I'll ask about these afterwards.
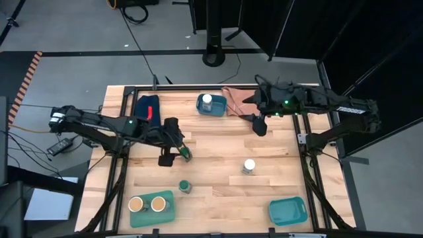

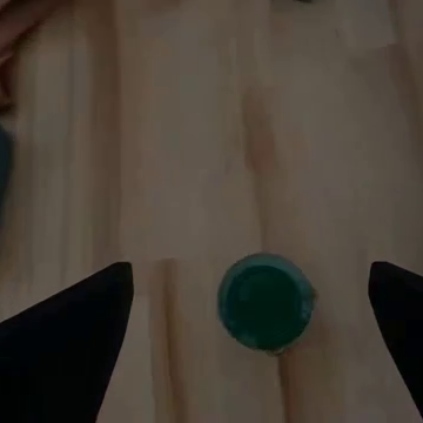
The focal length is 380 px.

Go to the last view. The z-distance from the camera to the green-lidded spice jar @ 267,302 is 18.2 centimeters.
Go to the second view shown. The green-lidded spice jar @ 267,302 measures 4.5 centimeters across.
